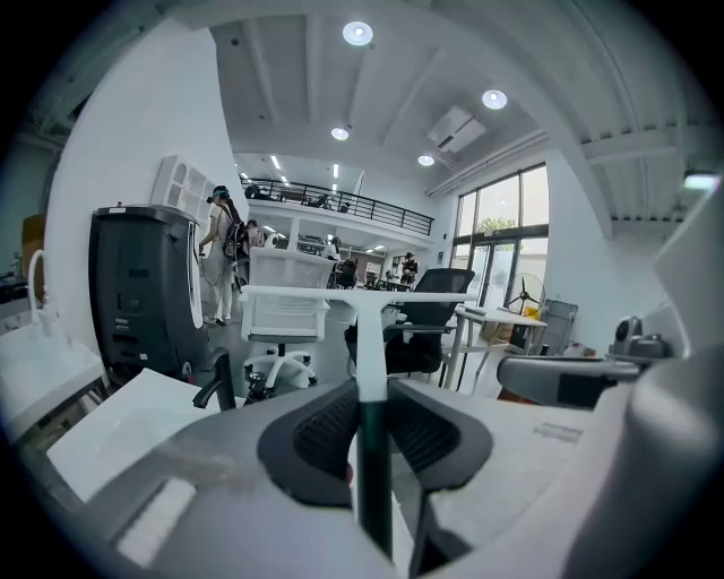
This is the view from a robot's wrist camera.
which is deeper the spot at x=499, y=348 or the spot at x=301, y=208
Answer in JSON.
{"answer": "spot at x=301, y=208"}
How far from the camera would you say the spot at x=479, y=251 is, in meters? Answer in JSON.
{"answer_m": 4.34}
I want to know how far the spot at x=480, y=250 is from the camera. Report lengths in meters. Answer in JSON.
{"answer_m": 4.29}
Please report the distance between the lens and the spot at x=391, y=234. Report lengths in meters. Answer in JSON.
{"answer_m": 5.73}
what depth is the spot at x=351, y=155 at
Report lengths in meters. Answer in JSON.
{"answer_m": 4.74}
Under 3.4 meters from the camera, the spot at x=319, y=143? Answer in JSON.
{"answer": false}
